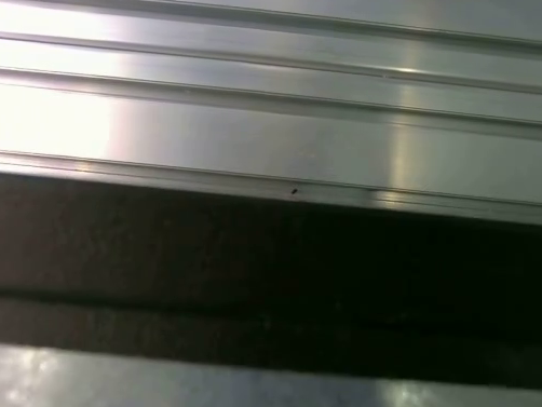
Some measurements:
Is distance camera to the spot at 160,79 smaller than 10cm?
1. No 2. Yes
1. No

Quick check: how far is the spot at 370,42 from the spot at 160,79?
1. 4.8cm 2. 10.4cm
2. 10.4cm

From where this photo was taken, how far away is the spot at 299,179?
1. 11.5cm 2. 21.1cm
2. 21.1cm

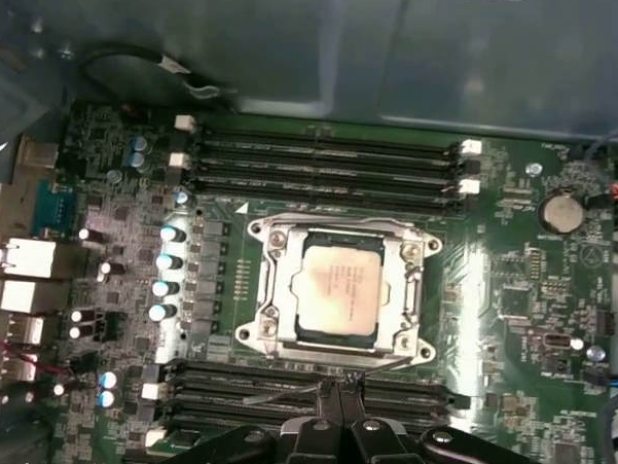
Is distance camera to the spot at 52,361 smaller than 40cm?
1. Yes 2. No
1. Yes

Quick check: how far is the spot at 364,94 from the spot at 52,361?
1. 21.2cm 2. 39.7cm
1. 21.2cm

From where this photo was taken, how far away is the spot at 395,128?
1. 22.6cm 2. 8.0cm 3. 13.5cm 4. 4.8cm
1. 22.6cm

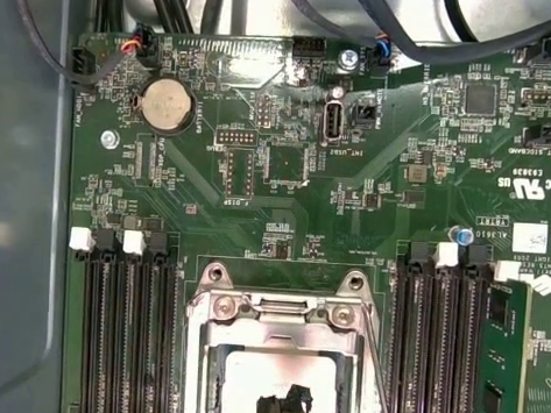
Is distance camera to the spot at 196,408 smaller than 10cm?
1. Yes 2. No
2. No

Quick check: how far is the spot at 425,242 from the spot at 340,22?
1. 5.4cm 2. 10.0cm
2. 10.0cm

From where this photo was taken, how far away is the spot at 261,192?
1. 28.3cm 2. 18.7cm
2. 18.7cm

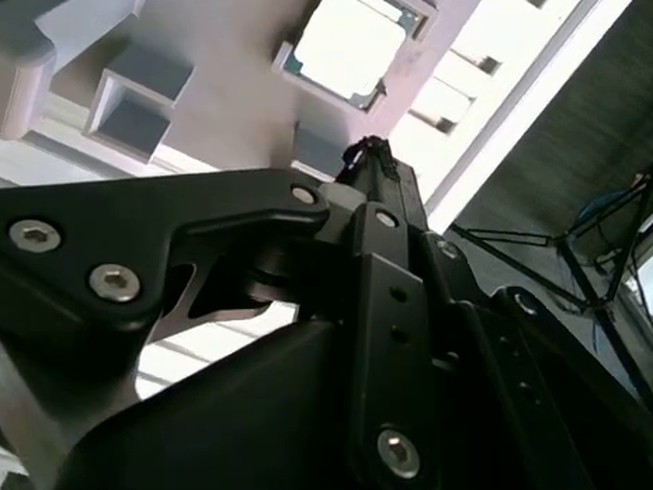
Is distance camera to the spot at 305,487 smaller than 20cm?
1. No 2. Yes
2. Yes

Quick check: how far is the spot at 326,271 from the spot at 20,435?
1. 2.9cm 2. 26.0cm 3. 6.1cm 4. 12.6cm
3. 6.1cm

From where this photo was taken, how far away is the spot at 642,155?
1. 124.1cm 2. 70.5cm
1. 124.1cm

